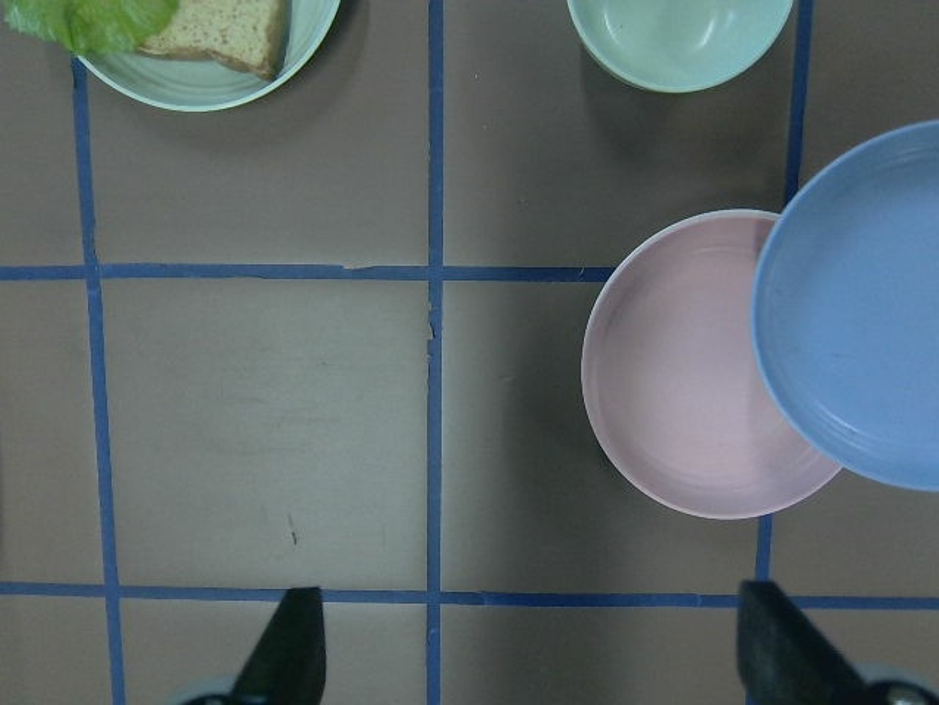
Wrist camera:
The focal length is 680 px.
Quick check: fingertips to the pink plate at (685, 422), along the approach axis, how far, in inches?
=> 12.6 in
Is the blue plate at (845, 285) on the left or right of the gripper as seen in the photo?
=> right
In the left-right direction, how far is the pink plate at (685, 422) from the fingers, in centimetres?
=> right 13.5 cm
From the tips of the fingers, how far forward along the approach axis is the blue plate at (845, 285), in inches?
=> 9.8 in
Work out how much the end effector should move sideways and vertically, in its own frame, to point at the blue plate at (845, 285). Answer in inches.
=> right 8.0 in, up 2.8 in
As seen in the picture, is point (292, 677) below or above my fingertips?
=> below
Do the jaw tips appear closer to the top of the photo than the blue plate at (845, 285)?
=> no
